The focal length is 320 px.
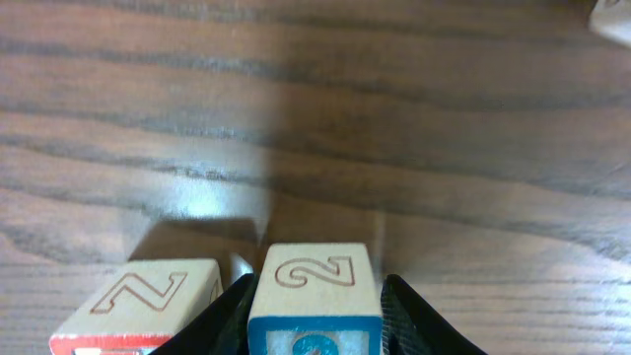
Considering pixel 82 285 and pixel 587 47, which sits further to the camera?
pixel 82 285

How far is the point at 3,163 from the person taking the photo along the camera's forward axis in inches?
3.60

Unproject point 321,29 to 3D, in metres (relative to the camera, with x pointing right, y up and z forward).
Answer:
(0.001, 0.037, 0.080)

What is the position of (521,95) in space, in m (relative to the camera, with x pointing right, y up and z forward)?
(0.054, 0.022, 0.084)

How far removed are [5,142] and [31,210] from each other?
0.021 metres

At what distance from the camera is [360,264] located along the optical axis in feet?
0.289

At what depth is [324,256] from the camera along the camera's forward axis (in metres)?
0.091

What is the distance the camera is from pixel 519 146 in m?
0.089

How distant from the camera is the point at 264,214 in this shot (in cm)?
9.6

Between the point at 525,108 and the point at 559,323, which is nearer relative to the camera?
the point at 525,108

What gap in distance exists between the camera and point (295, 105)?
86 millimetres

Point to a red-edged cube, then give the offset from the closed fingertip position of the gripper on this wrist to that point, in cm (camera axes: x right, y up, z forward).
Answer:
(138, 301), offset (-4.5, 0.2, -1.4)

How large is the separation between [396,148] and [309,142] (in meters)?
0.024

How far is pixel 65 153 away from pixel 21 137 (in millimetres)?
12

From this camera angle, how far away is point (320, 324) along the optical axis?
0.071m

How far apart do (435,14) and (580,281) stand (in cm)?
9.5

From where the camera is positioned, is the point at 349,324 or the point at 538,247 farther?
the point at 538,247

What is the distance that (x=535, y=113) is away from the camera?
0.282ft
